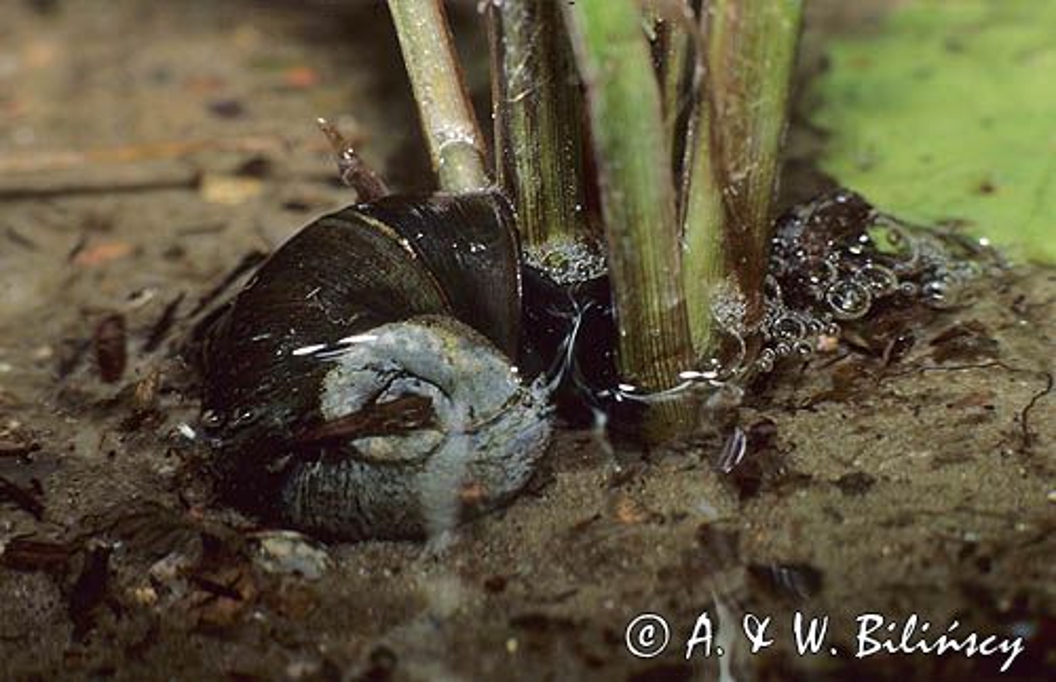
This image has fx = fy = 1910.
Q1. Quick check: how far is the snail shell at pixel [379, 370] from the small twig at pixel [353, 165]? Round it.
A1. ~2 cm

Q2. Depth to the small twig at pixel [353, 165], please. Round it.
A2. ~16 cm

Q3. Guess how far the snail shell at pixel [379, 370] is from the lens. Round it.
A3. ~15 cm

